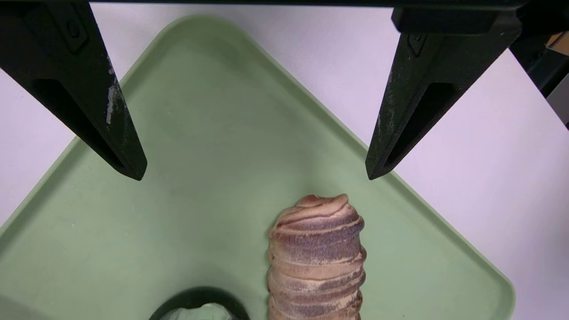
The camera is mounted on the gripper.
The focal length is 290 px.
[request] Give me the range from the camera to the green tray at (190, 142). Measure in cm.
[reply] about 19.2cm
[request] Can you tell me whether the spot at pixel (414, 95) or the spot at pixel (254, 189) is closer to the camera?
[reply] the spot at pixel (414, 95)
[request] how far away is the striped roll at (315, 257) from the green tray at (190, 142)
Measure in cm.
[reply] about 11.0cm
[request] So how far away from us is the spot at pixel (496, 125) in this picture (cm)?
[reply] about 24.7cm
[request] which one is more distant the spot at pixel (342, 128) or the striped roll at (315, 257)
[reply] the spot at pixel (342, 128)
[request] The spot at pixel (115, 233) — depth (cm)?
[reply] about 19.3cm
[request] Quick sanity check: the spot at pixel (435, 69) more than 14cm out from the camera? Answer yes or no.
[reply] no
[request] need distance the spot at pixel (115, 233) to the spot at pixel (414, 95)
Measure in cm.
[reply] about 19.9cm
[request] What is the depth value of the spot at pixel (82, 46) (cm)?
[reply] about 7.6cm
